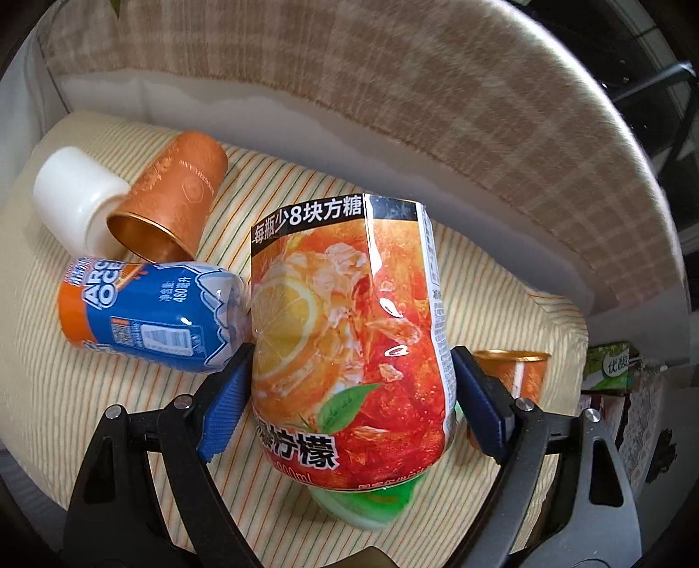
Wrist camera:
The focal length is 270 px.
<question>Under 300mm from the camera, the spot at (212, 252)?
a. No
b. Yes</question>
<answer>b</answer>
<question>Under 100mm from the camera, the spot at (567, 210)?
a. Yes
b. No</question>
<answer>b</answer>
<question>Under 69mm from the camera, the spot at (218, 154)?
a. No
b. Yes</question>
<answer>a</answer>
